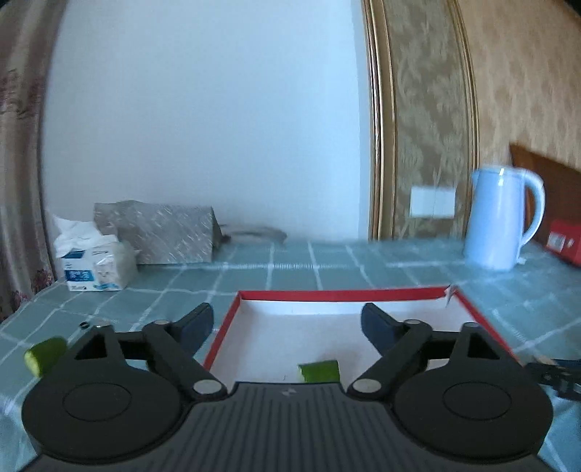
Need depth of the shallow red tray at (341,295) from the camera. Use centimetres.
roughly 36.8 centimetres

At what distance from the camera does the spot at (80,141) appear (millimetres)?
roughly 736 millimetres

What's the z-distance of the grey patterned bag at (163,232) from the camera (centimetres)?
roughly 53.0 centimetres

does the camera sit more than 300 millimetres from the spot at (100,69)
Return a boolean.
true

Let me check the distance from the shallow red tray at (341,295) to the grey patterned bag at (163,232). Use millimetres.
roughly 384 millimetres

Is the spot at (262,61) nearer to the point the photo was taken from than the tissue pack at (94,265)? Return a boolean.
false

